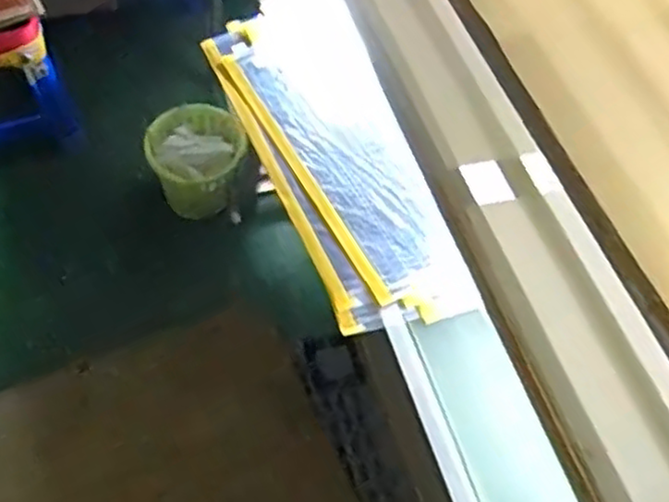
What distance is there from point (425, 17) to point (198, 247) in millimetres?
1191

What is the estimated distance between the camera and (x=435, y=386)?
3.283 feet

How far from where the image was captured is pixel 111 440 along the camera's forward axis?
1501mm

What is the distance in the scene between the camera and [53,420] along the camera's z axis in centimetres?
148.5

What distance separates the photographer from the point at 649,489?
61.9cm

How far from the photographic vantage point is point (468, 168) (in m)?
0.770

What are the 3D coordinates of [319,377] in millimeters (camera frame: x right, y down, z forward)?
(-39, 279, 1592)

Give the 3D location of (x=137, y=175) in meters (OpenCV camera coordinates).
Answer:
(-0.554, -0.212, 1.906)

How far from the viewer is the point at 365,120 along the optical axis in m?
1.480

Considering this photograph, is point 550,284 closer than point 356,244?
Yes

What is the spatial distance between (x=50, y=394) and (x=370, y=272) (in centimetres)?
86.7

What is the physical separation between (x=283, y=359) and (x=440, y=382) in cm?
65.9

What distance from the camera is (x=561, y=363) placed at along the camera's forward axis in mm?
679

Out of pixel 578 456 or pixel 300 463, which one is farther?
pixel 300 463

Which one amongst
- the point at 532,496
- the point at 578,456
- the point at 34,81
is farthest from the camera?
the point at 34,81

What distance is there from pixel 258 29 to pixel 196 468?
0.925 m

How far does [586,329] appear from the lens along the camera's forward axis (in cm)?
70.1

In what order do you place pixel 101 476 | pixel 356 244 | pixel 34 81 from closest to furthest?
1. pixel 356 244
2. pixel 101 476
3. pixel 34 81

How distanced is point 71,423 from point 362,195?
850 mm

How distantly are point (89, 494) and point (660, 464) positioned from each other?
3.892 feet

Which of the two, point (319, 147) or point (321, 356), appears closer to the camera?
point (319, 147)

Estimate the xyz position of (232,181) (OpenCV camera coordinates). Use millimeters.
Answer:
(-288, -195, 1940)

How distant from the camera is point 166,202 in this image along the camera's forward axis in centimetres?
191.7
